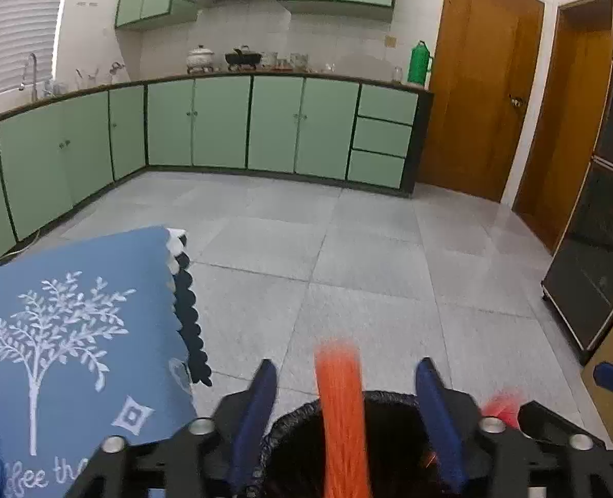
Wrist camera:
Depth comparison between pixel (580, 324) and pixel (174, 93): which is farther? Pixel (174, 93)
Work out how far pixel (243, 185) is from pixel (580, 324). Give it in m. 2.03 m
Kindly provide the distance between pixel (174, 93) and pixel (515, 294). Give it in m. 2.53 m
